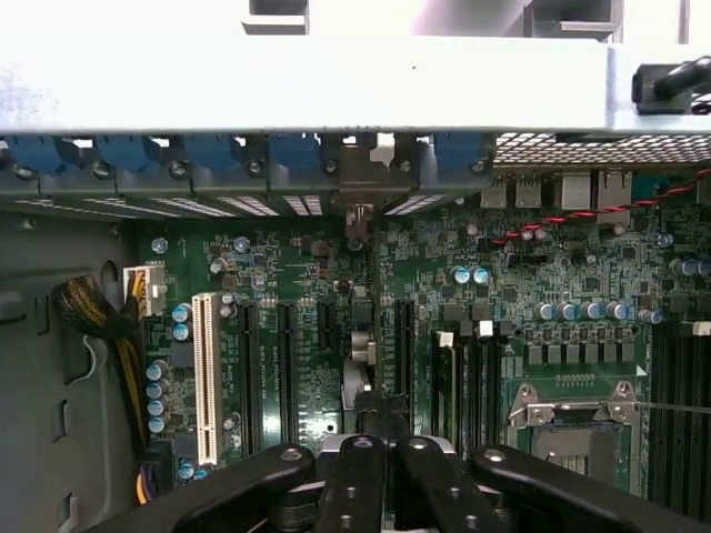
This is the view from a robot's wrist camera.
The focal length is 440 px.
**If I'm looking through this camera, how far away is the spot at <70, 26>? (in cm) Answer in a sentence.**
The spot at <70, 26> sits 23.1 cm from the camera.

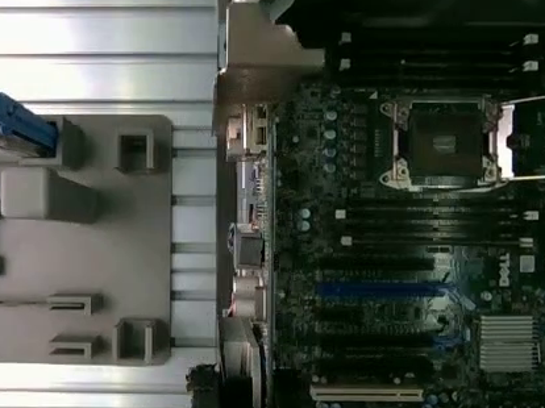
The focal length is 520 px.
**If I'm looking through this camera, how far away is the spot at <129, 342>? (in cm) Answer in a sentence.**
The spot at <129, 342> sits 39.5 cm from the camera.

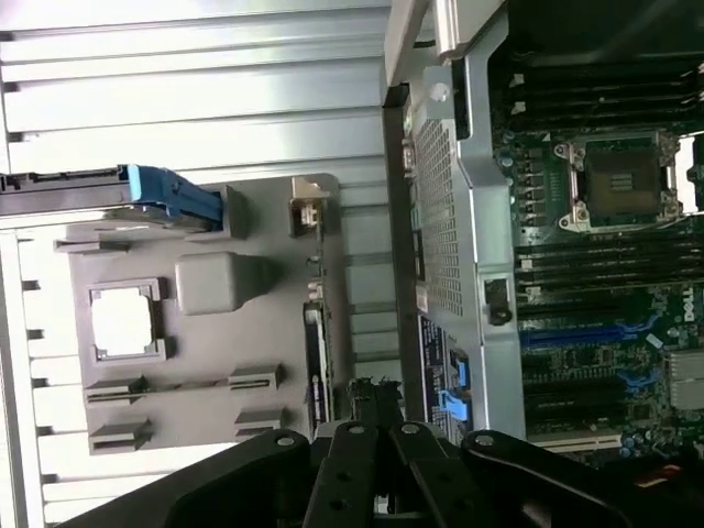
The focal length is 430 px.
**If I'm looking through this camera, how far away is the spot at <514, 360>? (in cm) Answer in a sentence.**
The spot at <514, 360> sits 18.4 cm from the camera.

